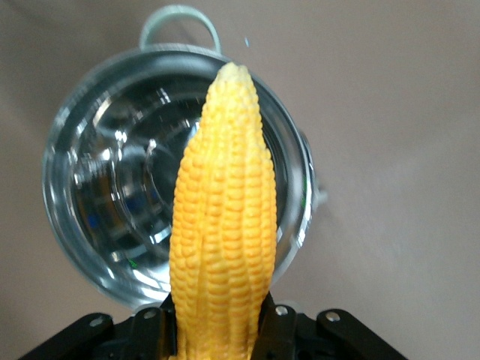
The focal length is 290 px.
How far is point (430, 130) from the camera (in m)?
0.354
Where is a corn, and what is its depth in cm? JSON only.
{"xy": [221, 225], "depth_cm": 10.8}
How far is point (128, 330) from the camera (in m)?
0.110
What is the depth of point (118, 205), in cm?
32.1
